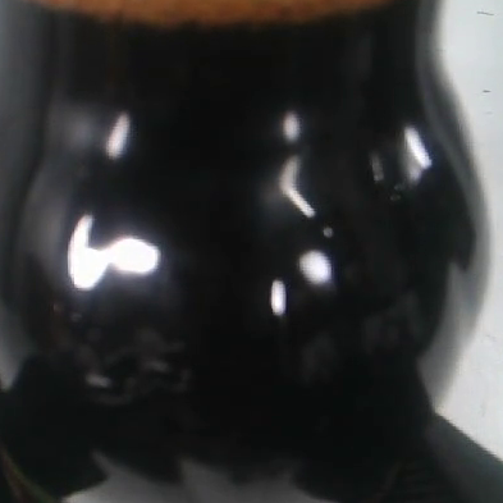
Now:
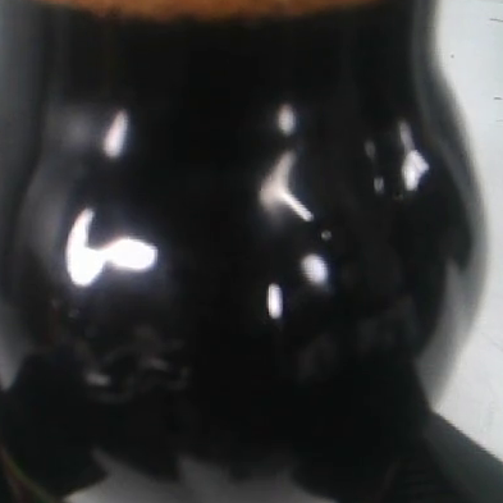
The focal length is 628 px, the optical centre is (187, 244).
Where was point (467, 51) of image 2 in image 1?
[456, 45]
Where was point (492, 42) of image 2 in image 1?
[480, 35]
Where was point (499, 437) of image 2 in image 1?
[492, 427]
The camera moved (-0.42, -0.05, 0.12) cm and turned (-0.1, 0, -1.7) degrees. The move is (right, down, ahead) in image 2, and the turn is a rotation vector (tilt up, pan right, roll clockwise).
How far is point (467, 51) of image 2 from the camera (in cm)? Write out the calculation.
Same point in image 1: (456, 45)
Lens distortion: small
With the camera's turn undone = (456, 45) rotated by (0.1, 0, 1.7) degrees = (462, 52)
Disparity in x = 462 - 467 = -5 px, too small to triangulate
Estimated depth ~ 53.1 cm
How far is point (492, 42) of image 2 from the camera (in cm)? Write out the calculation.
Same point in image 1: (480, 35)
Lens distortion: small
With the camera's turn undone = (480, 35) rotated by (0.1, 0, 1.7) degrees = (486, 43)
Disparity in x = 486 - 492 = -6 px, too small to triangulate
Estimated depth ~ 54.7 cm
